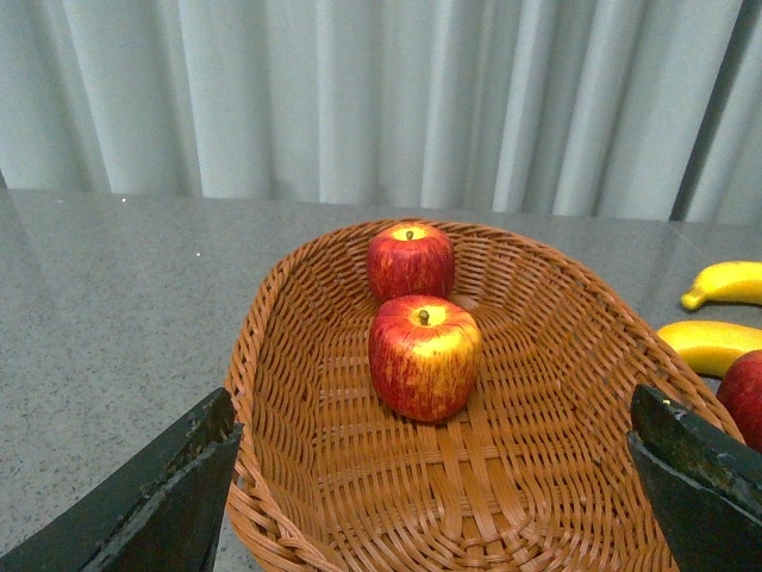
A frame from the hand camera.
[request] Relative to where the hand is now, is the red apple at (424, 340) left or right?
[reply] Right.
[request] Relative to where the hand is now, is the red-yellow apple at (739, 392) left or right?
[reply] Right.
[request] Relative to where the hand is now, is the basket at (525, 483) left or right?
[reply] Right.
[request] My hand camera: how far up or down to the red-yellow apple at (739, 392) from my aim, in centimeters?
[reply] Down by 11.6 cm.
[request] By how much should the gripper move forward to bring its tips level with the basket, in centimeters?
[reply] ~9.0 cm.
[request] would 21 cm of forward travel leave the gripper short of the red-yellow apple at (739, 392)
[reply] No.
[request] distance camera the red apple at (424, 340)
Answer in centimeters.
[reply] ~26.6 cm.
